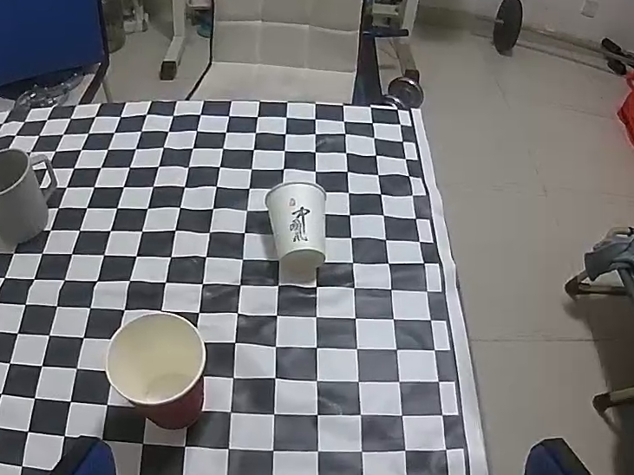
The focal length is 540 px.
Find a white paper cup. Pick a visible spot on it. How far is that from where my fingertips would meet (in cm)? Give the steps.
Where the fingertips would meet: pixel (322, 443), depth ≈ 12.9 cm
White paper cup: pixel (296, 204), depth ≈ 63.1 cm
Forward = object depth - fingertip depth = 63.1 - 12.9 = 50.2 cm
Right of the fingertips ≈ -2.7 cm
Down from the fingertips ≈ -14.4 cm
Distance = sqrt(forward^2 + right^2 + down^2) = sqrt(50.2^2 + (-2.7)^2 + (-14.4)^2) = 52.3 cm
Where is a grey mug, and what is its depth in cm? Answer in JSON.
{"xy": [11, 181], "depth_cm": 62.4}
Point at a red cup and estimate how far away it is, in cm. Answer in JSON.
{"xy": [156, 357], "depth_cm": 48.3}
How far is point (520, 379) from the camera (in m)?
1.441
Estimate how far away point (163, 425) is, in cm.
51.9
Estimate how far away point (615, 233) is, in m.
1.413
